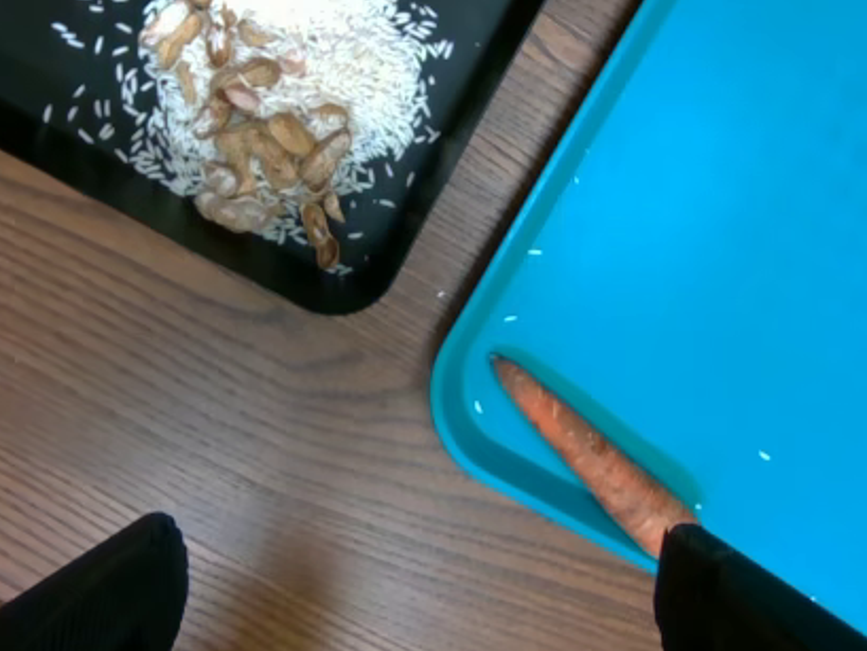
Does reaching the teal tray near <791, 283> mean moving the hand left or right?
Going by the photo, right.
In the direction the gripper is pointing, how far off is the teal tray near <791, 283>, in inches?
About 8.0 inches, forward only.
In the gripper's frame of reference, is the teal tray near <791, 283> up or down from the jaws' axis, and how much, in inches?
Go 2.0 inches down.
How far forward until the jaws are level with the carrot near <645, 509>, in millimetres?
Approx. 155 millimetres.
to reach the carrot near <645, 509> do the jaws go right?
Yes
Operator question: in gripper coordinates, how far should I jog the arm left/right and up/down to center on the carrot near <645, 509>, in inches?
You'd move 3.7 inches right and 5.3 inches down.
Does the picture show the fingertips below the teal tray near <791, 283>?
Yes.
